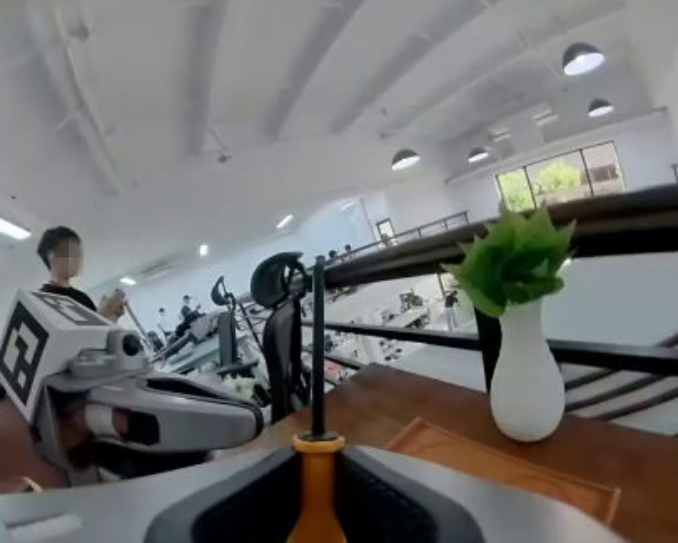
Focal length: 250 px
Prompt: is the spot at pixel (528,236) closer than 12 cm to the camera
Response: no

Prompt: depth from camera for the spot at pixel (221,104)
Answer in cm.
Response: That's 331.5 cm.

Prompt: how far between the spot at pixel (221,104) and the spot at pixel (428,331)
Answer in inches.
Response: About 166.7 in, straight-line.

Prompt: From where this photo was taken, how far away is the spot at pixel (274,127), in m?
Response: The camera is 4.604 m from the spot at pixel (274,127).

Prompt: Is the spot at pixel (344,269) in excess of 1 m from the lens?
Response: no

